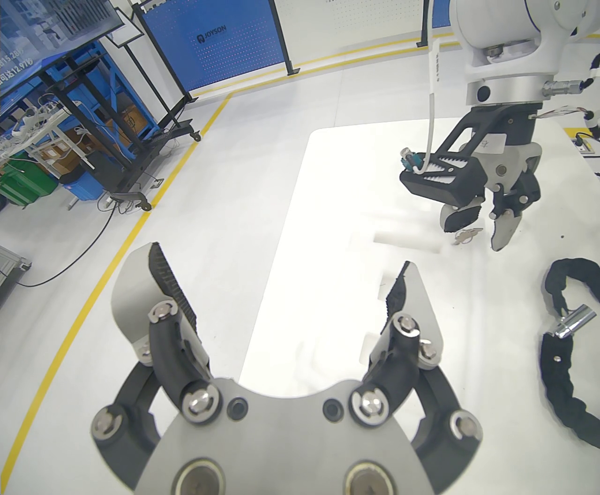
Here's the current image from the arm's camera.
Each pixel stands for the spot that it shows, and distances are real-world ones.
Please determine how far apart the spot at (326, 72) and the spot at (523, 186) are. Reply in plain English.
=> Estimated: 286.9 centimeters.
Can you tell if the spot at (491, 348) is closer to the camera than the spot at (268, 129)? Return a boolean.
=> True
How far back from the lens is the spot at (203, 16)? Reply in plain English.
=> 230.4 centimeters or so.
